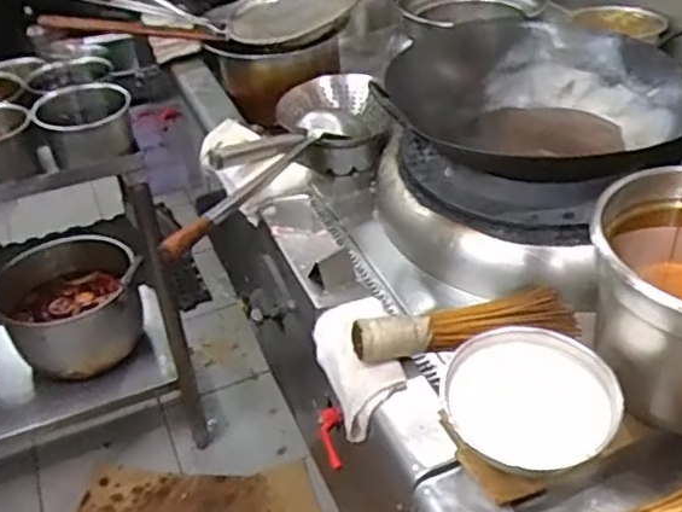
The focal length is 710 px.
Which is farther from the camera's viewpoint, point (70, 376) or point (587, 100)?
point (70, 376)

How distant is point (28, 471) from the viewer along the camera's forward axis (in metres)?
1.617

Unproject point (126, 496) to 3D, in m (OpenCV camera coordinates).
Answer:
(-0.469, 0.526, 1.581)

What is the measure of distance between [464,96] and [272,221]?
348 millimetres

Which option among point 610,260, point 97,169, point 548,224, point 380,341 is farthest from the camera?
point 97,169

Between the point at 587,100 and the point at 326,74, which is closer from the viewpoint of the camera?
the point at 587,100

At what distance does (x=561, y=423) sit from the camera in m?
0.668

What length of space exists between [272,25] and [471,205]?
59.4cm

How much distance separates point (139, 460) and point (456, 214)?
1.070 meters

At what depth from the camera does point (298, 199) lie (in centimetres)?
100.7

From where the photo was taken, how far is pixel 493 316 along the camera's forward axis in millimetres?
860

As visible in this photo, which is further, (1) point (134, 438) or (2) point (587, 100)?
(1) point (134, 438)

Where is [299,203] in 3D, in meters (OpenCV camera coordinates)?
(-0.057, -0.073, 1.003)

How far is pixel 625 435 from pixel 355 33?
3.894ft

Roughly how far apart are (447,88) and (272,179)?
296mm

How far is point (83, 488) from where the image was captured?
161.2cm

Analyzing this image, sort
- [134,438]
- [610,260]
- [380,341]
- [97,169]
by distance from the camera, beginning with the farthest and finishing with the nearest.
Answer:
1. [134,438]
2. [97,169]
3. [380,341]
4. [610,260]

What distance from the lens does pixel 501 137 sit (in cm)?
110.7

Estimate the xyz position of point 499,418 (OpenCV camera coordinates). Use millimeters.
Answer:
(152, 156, 680)

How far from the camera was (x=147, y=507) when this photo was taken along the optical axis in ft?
5.187

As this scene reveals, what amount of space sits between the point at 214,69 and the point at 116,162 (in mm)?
261

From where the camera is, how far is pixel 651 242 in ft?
2.520

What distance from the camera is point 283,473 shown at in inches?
65.88
